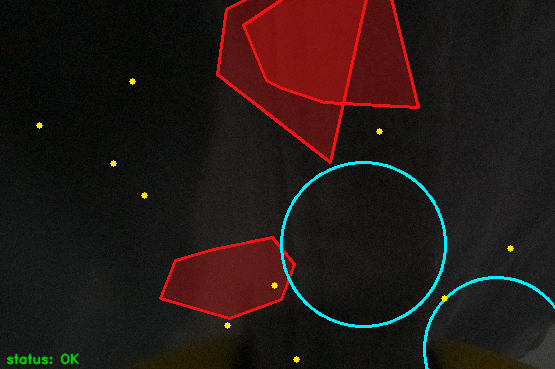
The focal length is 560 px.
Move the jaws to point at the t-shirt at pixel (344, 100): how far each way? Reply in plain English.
Move 0.1 centimetres right and 4.7 centimetres up.
